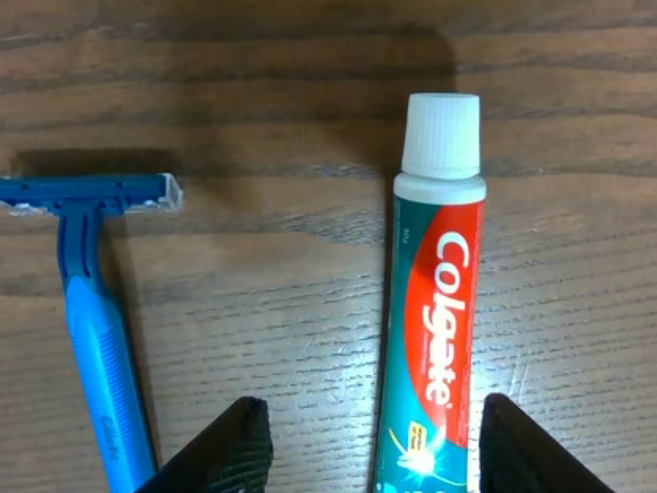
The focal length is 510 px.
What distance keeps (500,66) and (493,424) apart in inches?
3.38

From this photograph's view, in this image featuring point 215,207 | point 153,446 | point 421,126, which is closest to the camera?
point 421,126

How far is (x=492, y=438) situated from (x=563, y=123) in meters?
0.08

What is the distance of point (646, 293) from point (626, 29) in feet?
0.24

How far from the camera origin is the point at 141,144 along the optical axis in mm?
131

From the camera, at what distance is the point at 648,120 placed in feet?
0.41

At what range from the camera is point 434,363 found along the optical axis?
12.5 cm

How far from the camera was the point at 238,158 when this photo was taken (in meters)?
0.13

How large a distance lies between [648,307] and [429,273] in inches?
2.91

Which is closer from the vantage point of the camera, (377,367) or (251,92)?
(251,92)

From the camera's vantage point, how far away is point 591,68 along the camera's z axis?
0.12 meters

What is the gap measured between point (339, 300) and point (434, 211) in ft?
0.14

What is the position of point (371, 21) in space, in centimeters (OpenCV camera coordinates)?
(1.0, -5.4, 12.1)

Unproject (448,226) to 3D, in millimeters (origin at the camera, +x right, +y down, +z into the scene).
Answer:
(27, -5, 113)

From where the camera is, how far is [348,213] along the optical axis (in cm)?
13.5

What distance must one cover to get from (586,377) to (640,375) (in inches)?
0.65

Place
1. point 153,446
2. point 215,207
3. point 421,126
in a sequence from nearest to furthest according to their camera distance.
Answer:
point 421,126
point 215,207
point 153,446

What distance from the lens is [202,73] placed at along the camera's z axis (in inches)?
4.94

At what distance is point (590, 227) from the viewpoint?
13.5cm

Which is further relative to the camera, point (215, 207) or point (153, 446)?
point (153, 446)

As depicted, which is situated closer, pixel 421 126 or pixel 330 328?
pixel 421 126

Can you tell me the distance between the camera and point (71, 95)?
128mm

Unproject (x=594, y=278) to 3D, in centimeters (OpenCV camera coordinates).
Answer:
(7.5, 0.9, 13.9)
